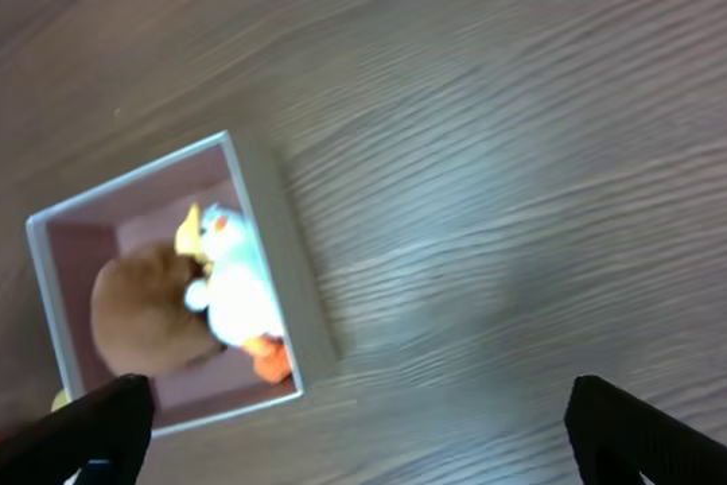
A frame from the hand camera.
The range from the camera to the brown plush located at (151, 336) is 34.4 cm.
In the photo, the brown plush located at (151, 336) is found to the left of the gripper.
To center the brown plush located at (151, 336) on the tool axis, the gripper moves 16.1 cm left and 14.0 cm down.
